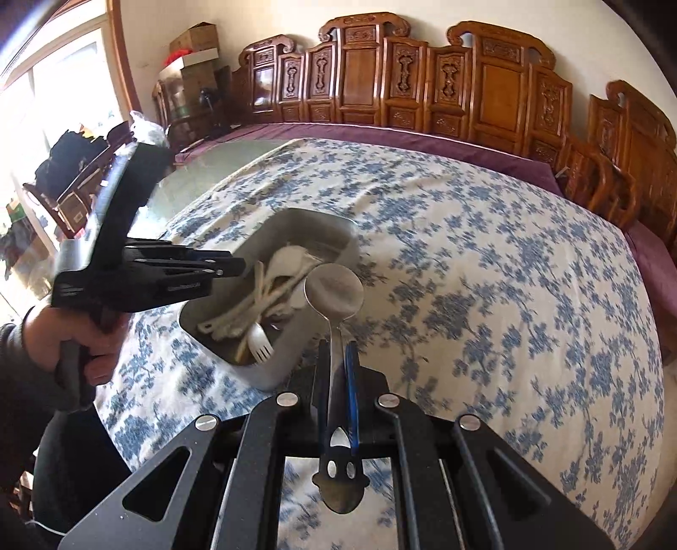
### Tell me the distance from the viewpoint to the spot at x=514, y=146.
The spot at x=514, y=146 sits about 83.6 cm away.

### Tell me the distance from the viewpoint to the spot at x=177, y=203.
The spot at x=177, y=203 sits about 53.5 cm away.

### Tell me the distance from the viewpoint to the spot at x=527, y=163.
The spot at x=527, y=163 sits about 78.0 cm away.

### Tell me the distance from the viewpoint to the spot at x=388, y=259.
The spot at x=388, y=259 sits about 32.9 cm away.

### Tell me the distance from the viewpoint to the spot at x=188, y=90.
The spot at x=188, y=90 sits about 121.5 cm away.

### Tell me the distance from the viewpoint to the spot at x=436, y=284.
The spot at x=436, y=284 sits about 29.5 cm away.

